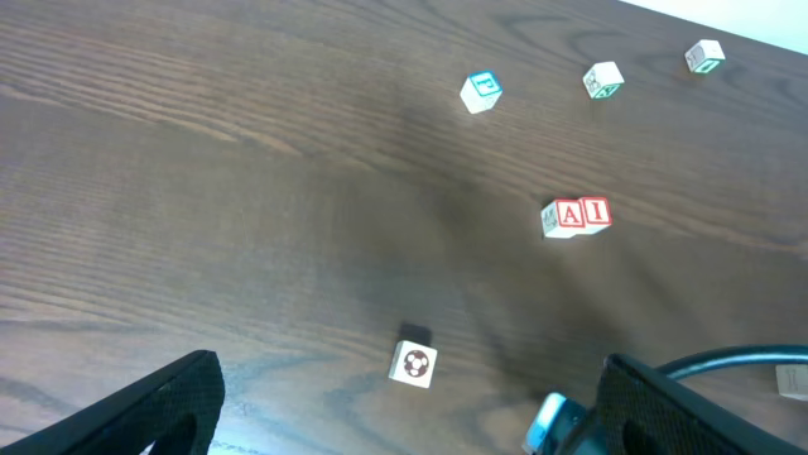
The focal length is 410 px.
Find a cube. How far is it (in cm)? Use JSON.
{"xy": [604, 81], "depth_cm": 47.9}
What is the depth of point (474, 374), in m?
0.366
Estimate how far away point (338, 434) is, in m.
0.330
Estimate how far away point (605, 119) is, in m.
0.497
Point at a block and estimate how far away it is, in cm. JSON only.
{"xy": [481, 92], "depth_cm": 43.6}
